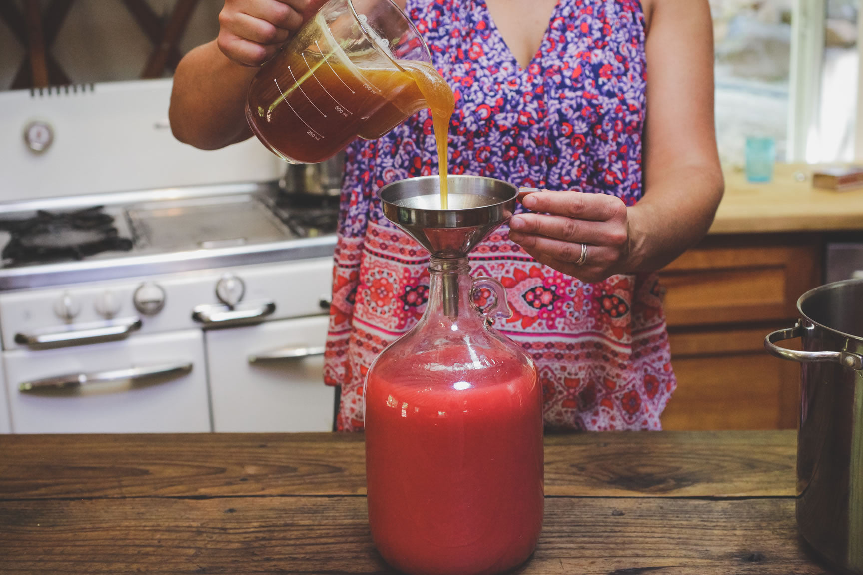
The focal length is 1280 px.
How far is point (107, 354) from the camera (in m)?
2.42
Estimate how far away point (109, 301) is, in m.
2.36
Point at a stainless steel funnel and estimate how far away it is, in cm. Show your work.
Position in the image: (452, 221)
Edges: (383, 213), (507, 218)
Span in pixels = √((507 - 383)² + (218 - 213)²) = 124 px
Real span ≈ 13.2 cm
Depth = focal length · real span / span in pixels = 1280 · 13.2 / 124 = 136.3 cm
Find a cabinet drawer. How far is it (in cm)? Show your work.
Position in the image: (739, 284)
Edges: (666, 296), (818, 270)
Span in pixels = √((818 - 666)² + (296 - 270)²) = 154 px
Real span ≈ 30.8 cm
Depth = focal length · real span / span in pixels = 1280 · 30.8 / 154 = 256.0 cm
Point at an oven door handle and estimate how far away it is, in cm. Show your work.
Position in the image: (104, 377)
Edges: (18, 387), (191, 366)
Span in pixels = √((191 - 18)² + (387 - 366)²) = 174 px
Real span ≈ 32.6 cm
Depth = focal length · real span / span in pixels = 1280 · 32.6 / 174 = 239.8 cm
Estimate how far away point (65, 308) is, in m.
2.35
